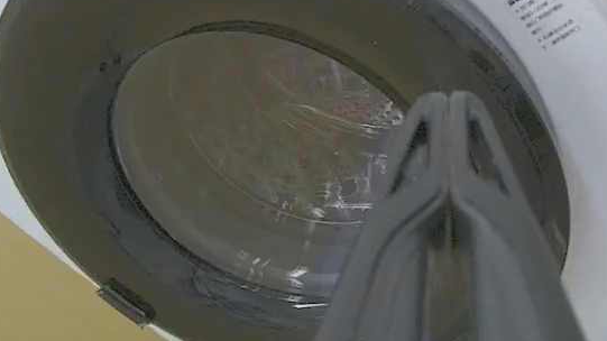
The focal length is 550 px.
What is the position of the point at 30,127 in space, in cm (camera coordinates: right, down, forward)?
(-23.3, -4.2, 54.7)

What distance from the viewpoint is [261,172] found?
1.913ft

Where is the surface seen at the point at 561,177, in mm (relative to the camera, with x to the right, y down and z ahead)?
(182, 8, 373)

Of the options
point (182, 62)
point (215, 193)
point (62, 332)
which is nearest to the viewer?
point (182, 62)

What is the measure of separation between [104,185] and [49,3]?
0.659 feet

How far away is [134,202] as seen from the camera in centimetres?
61.2

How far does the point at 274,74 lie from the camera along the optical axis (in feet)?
1.638

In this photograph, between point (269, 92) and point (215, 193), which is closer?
point (269, 92)

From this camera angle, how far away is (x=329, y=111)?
0.508m

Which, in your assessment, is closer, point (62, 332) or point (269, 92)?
point (269, 92)

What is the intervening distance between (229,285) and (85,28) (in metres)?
0.301

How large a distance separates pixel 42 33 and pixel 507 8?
1.178ft

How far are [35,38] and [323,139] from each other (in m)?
0.244

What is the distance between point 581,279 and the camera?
0.488 metres

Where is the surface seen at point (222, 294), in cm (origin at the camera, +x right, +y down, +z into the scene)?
(-7.9, 12.5, 63.6)

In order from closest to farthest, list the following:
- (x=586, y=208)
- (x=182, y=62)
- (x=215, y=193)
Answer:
(x=586, y=208) < (x=182, y=62) < (x=215, y=193)

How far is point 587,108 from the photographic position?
1.232ft

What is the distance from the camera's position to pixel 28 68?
502 millimetres

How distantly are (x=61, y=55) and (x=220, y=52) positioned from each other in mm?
120

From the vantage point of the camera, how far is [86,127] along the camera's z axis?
1.802 ft

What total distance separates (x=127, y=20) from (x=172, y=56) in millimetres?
66

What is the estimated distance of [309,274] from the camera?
0.624 meters

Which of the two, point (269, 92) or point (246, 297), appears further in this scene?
point (246, 297)
